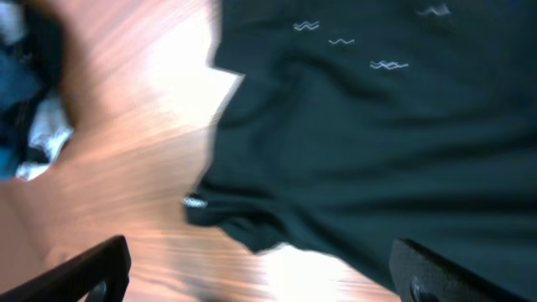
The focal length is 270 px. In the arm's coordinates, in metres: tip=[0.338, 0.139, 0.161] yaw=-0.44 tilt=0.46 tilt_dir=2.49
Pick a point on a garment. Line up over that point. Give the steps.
Garment: at (375, 137)
Going straight down, the gripper lands at: (351, 132)
Offset right in the picture ≈ 0.021 m
Offset up in the picture ≈ -0.002 m
Picture right, in the arm's axes = (cos(yaw), sin(yaw)) = (cos(-0.44), sin(-0.44)) = (0.905, -0.426)
Picture up, in the arm's axes = (-sin(yaw), cos(yaw)) = (0.426, 0.905)
Move = offset right × picture right + offset up × picture up = 0.021 × (0.905, -0.426) + (-0.002) × (0.426, 0.905) = (0.018, -0.011) m
Target = tip + move = (0.338, 0.139) + (0.018, -0.011) = (0.356, 0.128) m
Distance to move = √(0.018² + (-0.011)²) = 0.021 m
Lined up already (within 0.02 m)? 0.021 ≥ 0.02, so no
